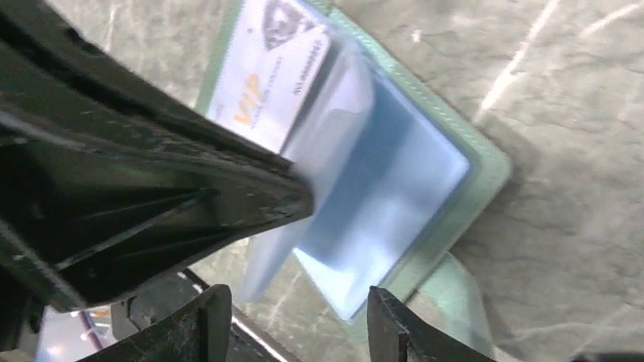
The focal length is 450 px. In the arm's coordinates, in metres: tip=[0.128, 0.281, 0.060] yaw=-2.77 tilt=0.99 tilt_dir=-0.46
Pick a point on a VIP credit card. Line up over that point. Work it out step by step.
VIP credit card: pixel (281, 42)
Going straight down, the gripper lands at: (384, 272)
Gap right in the picture ~ -0.059 m
Gap up in the picture ~ 0.096 m
Picture right, in the arm's axes = (cos(yaw), sin(yaw)) = (cos(-2.77), sin(-2.77)) = (-0.932, -0.363)
Picture up, in the arm's axes = (-sin(yaw), cos(yaw)) = (0.363, -0.932)
Move = gap right * picture right + gap up * picture up = -0.059 * (-0.932, -0.363) + 0.096 * (0.363, -0.932) = (0.090, -0.068) m
Target = tip + move = (0.128, 0.281) + (0.090, -0.068) = (0.218, 0.213) m
Distance to move = sqrt(0.090**2 + (-0.068)**2) = 0.113 m
Lined up before the move (within 0.02 m)? 0.113 >= 0.02, so no
